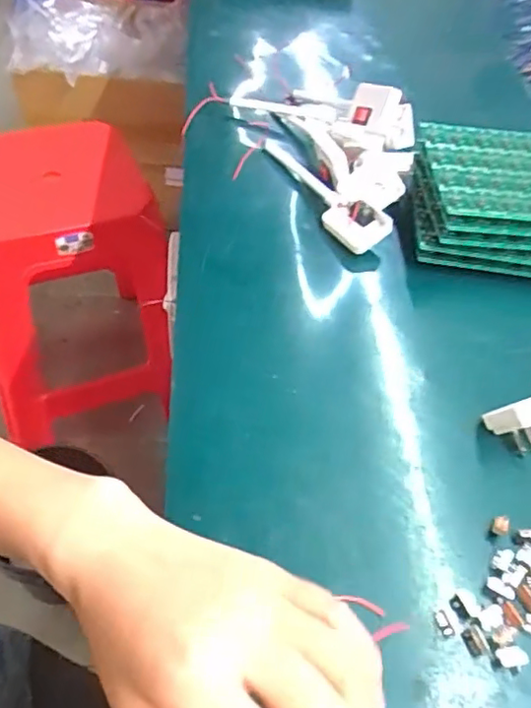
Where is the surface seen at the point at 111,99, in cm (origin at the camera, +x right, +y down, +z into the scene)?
(-33.5, -55.3, 130.9)

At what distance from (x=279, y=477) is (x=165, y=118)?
1.120 metres

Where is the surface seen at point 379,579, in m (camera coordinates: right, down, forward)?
(0.060, 0.119, 0.313)

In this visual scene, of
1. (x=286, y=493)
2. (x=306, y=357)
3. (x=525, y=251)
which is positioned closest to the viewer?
(x=286, y=493)

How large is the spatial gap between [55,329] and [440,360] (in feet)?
3.790

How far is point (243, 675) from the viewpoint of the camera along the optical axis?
19.7 cm

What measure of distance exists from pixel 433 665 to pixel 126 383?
0.867m

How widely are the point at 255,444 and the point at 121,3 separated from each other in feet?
4.606

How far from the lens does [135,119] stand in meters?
1.318

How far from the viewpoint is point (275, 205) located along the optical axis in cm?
49.7

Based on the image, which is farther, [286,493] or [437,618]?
[286,493]

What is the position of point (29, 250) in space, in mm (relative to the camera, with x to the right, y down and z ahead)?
(-329, -144, 830)

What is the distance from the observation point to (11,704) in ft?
1.289

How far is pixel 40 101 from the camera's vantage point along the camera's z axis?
4.643ft

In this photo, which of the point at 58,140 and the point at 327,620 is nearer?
the point at 327,620

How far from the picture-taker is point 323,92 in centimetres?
61.4

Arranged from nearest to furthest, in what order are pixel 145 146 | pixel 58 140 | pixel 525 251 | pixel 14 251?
pixel 525 251, pixel 14 251, pixel 58 140, pixel 145 146

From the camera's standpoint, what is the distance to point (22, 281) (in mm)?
852

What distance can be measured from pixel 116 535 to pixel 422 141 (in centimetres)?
42.6

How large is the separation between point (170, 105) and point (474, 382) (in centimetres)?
104.6

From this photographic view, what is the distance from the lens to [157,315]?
3.477 ft

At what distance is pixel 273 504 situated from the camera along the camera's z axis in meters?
0.337

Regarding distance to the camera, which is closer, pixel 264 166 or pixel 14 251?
pixel 264 166
